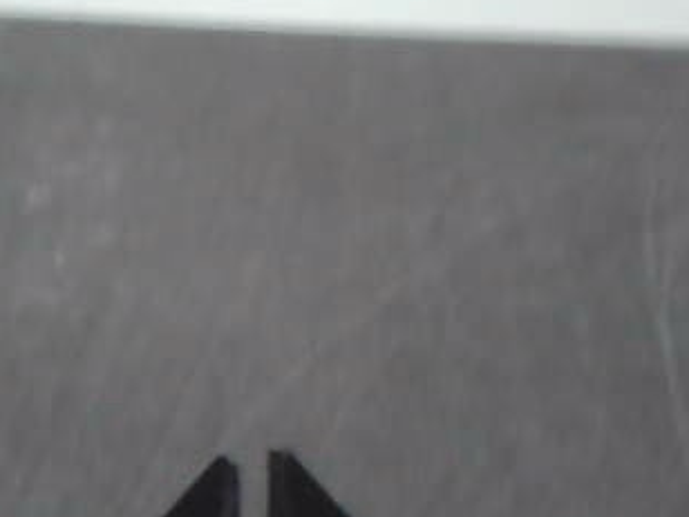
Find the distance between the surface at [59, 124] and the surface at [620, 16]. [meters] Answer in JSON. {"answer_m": 0.389}
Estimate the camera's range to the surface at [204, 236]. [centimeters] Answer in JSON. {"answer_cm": 43.6}
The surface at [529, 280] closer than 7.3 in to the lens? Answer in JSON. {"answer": false}
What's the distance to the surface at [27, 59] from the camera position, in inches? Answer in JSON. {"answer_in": 23.9}
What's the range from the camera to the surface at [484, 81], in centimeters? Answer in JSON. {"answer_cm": 62.6}
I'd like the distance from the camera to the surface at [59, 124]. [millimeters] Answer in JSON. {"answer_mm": 527}
